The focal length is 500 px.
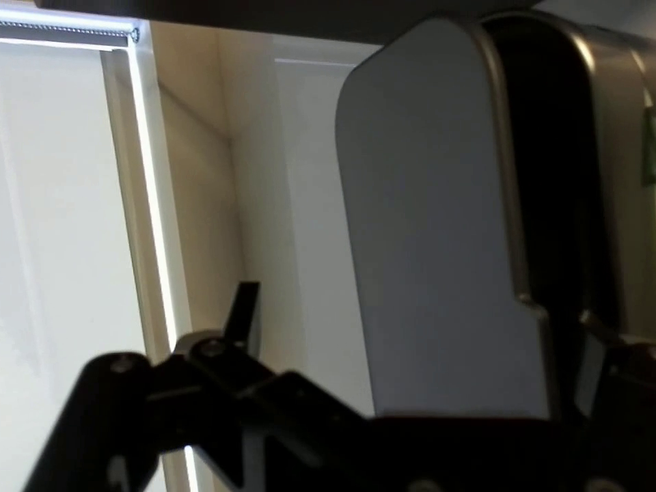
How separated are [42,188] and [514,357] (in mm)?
694

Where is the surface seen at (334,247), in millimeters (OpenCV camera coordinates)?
(8, 2, 635)

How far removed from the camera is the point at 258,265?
0.779 m

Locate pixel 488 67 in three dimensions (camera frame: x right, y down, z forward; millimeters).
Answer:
(58, -64, 186)

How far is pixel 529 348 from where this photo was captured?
0.641ft

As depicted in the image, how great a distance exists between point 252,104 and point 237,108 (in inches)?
1.61

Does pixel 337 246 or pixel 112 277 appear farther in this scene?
pixel 112 277

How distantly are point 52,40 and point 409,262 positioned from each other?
676 millimetres

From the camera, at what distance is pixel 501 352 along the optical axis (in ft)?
0.676

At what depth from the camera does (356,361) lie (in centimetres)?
64.4

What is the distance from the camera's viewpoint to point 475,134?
0.639 ft

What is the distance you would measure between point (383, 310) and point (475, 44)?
12.7 cm

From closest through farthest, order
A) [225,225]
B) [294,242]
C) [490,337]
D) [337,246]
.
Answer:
1. [490,337]
2. [337,246]
3. [294,242]
4. [225,225]

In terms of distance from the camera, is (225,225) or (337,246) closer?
(337,246)

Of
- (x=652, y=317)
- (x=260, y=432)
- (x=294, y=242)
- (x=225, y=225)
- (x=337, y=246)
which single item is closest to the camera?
(x=260, y=432)

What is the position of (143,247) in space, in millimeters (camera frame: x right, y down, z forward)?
(-290, 3, 774)

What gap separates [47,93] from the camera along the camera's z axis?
0.687 meters

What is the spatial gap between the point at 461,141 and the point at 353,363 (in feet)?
1.608

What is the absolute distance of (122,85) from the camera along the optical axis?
742mm

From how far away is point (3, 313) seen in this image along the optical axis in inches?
26.25

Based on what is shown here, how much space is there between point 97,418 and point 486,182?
158 millimetres

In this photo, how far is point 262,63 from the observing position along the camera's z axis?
2.232 ft

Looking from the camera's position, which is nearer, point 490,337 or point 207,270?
point 490,337
